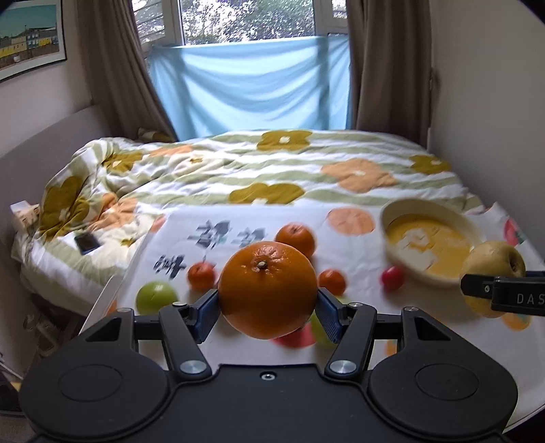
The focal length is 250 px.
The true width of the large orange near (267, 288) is 0.05 metres.
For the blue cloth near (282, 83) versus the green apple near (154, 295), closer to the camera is the green apple.
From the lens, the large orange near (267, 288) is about 0.12 metres away.
